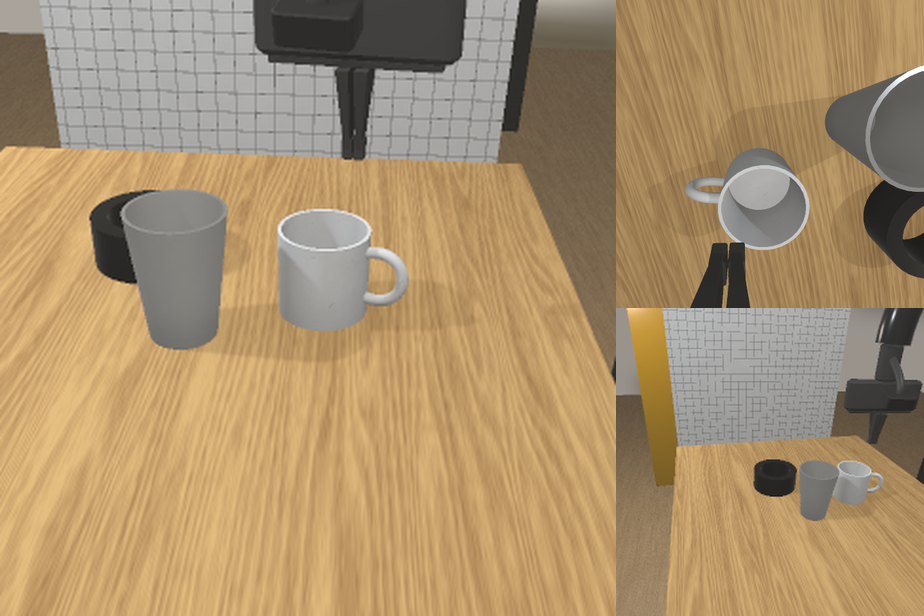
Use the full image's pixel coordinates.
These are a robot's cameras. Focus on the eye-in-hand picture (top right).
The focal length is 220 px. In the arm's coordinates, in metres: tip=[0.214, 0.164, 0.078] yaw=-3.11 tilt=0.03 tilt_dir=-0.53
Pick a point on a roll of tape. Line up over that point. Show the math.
Roll of tape: at (891, 222)
Spot straight below the gripper: (738, 174)
Offset right in the image ≈ 0.159 m
Offset up in the image ≈ -0.041 m
Image right, in the arm's axes = (cos(yaw), sin(yaw)) = (cos(-3.11), sin(-3.11)) = (-1.000, -0.032)
Image up, in the arm's axes = (-sin(yaw), cos(yaw)) = (0.032, -1.000)
Move = offset right * image right + offset up * image up = 0.159 * (-1.000, -0.032) + (-0.041) * (0.032, -1.000) = (-0.160, 0.036) m
Goal = tip + move = (0.214, 0.164) + (-0.160, 0.036) = (0.054, 0.200) m
Length of the move = sqrt((-0.160)^2 + 0.036^2) = 0.164 m
Lined up before moving (within 0.02 m)? 0.164 >= 0.02, so no
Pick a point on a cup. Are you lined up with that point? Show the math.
Cup: at (900, 127)
Spot straight below the gripper: (738, 174)
Offset right in the image ≈ 0.160 m
Offset up in the image ≈ 0.056 m
Image right, in the arm's axes = (cos(yaw), sin(yaw)) = (cos(-3.11), sin(-3.11)) = (-1.000, -0.032)
Image up, in the arm's axes = (-sin(yaw), cos(yaw)) = (0.032, -1.000)
Move = offset right * image right + offset up * image up = 0.160 * (-1.000, -0.032) + 0.056 * (0.032, -1.000) = (-0.158, -0.061) m
Goal = tip + move = (0.214, 0.164) + (-0.158, -0.061) = (0.056, 0.103) m
Length of the move = sqrt((-0.158)^2 + (-0.061)^2) = 0.169 m
Lined up (within 0.02 m)? 0.169 >= 0.02, so no
